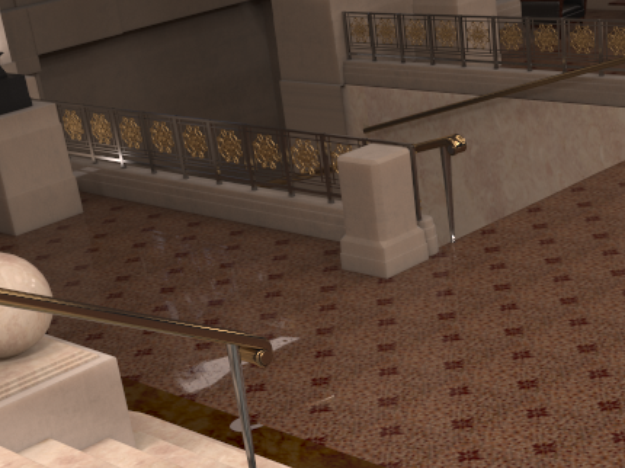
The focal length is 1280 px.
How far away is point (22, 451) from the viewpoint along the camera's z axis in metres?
5.72

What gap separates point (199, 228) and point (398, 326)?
3.03m

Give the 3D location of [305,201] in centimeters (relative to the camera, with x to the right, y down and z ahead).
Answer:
(-5, -24, 1014)

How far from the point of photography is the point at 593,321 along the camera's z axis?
7.77 meters

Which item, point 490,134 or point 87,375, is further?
point 490,134

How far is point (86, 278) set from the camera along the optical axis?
986 centimetres

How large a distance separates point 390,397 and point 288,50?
30.8 ft

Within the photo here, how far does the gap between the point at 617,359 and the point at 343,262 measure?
8.54 ft

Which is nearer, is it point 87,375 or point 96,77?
point 87,375

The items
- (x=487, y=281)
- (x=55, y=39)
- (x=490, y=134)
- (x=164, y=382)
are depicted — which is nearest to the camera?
(x=164, y=382)

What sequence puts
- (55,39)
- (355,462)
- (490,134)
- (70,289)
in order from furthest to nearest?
(55,39) > (490,134) > (70,289) > (355,462)

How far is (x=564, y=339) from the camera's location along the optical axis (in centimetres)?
758

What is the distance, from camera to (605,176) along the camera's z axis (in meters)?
10.6

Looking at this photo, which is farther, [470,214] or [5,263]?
[470,214]

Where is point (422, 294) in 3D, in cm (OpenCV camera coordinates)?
(73, 40, 861)

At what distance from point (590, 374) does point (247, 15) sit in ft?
58.1

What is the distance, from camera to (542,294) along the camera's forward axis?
8.32m

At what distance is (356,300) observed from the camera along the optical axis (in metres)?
8.66

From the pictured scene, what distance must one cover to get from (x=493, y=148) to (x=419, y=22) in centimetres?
163

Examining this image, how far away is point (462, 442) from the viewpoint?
648 cm

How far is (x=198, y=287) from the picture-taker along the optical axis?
933 cm

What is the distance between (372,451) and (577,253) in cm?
306

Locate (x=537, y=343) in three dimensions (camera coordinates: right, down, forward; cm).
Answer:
(133, 64, 757)
